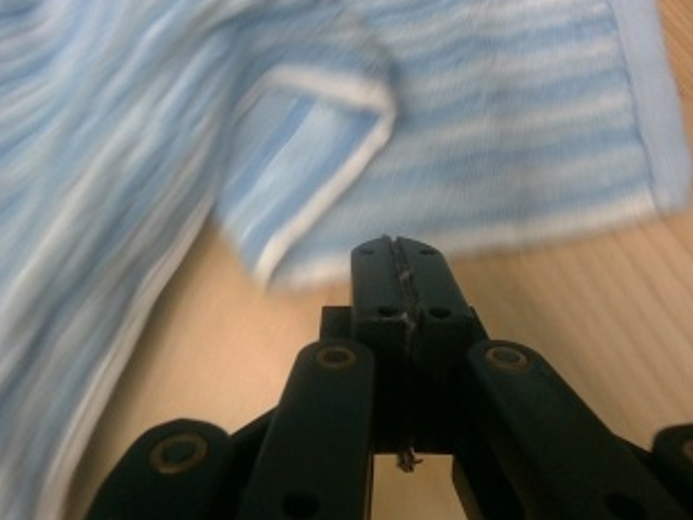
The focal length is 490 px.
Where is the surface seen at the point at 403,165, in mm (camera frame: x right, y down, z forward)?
(18, -29, 150)

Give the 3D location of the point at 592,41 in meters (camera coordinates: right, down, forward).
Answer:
(0.074, -0.066, 0.147)

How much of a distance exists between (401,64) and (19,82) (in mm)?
126

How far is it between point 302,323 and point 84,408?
71mm

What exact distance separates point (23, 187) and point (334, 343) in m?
0.14

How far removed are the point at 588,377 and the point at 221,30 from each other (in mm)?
155

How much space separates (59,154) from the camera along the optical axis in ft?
0.51

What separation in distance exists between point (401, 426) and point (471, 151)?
9.5 cm

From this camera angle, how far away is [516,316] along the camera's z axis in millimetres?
148

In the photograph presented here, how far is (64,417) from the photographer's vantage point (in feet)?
0.48

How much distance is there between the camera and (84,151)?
15.4cm

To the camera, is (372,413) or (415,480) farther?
(415,480)

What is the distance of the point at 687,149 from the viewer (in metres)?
0.15

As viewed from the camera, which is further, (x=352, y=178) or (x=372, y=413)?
(x=352, y=178)

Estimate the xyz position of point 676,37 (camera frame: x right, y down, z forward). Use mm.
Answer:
(99, -67, 146)

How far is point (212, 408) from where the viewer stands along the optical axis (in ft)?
0.50

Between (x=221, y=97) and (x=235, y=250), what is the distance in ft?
0.16

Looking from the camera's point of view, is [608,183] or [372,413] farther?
[608,183]

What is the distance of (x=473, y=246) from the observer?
0.15m

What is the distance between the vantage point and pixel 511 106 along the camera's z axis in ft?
0.49

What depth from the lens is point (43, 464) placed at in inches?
5.66
